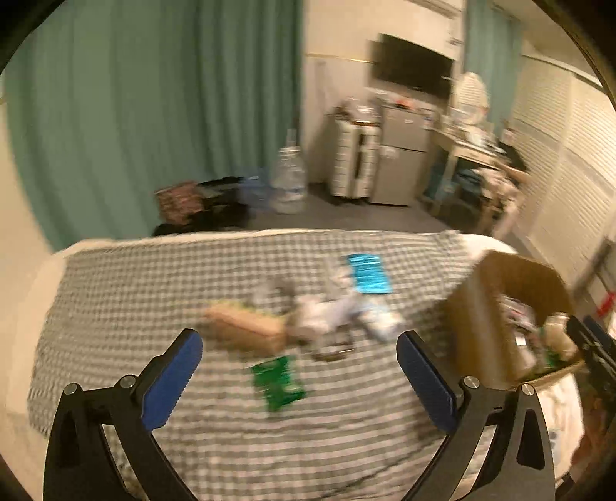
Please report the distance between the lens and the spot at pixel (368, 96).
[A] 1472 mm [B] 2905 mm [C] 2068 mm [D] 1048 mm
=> A
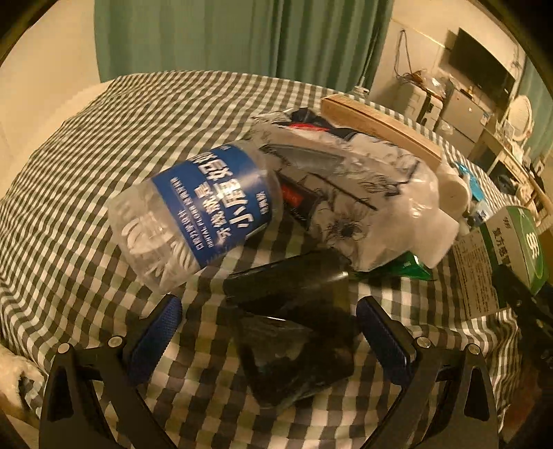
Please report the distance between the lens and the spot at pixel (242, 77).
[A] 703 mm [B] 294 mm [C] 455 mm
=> B
